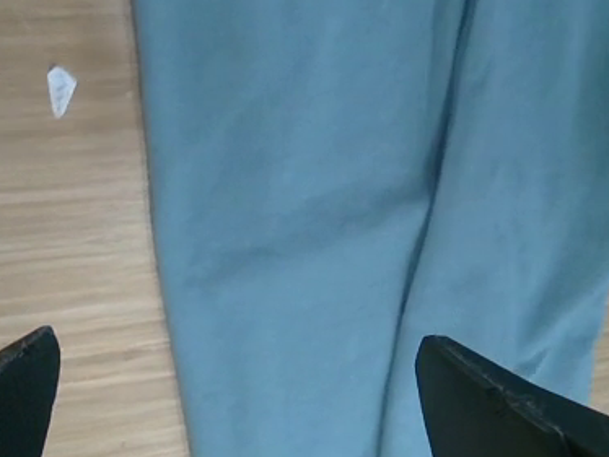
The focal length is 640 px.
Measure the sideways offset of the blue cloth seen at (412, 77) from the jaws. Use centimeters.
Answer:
right: 6.4 cm
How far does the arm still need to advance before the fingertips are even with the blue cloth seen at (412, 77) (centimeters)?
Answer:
13.1 cm
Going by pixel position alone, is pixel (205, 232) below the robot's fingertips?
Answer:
no
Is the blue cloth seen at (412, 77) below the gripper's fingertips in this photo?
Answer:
no
